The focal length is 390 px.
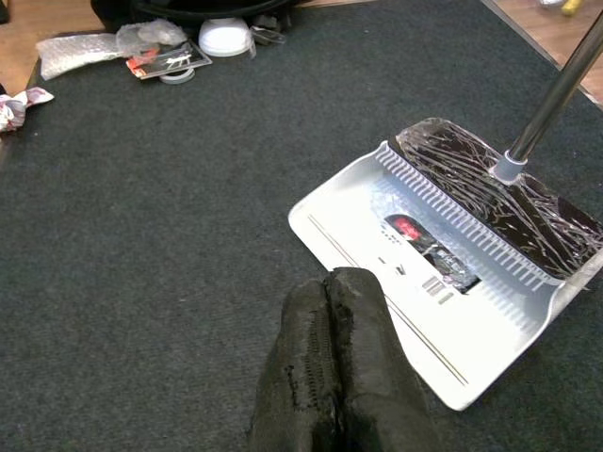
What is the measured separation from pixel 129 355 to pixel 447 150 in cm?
39.0

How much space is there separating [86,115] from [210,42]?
24.1cm

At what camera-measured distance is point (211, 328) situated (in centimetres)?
38.4

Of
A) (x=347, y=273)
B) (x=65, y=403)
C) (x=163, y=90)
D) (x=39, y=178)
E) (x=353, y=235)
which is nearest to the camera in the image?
(x=347, y=273)

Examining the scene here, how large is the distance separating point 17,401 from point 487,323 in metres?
0.441

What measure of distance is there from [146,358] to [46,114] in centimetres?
45.7

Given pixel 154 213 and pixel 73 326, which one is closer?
pixel 73 326

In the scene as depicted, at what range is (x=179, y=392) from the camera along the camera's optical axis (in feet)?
1.141

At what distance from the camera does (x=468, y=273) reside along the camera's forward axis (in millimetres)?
406

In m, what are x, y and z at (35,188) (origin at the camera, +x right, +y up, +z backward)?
(-0.356, 0.047, -0.506)

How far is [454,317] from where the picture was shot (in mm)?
375

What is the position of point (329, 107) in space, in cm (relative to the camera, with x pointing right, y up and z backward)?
(3.7, 18.0, -59.2)

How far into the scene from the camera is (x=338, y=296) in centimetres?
8.2

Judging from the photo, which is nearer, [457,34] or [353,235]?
[353,235]

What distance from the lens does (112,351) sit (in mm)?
372

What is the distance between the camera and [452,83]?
62.6 cm

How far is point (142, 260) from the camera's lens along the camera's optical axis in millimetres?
435

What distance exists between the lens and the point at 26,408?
344 millimetres

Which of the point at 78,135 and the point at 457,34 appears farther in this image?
the point at 457,34

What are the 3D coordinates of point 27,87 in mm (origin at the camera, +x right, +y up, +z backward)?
(-463, 230, -641)

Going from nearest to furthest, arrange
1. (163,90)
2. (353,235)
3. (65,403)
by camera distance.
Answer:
(65,403) → (353,235) → (163,90)

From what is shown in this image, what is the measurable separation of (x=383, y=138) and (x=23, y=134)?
0.534 metres

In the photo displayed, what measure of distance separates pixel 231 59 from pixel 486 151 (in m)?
0.465
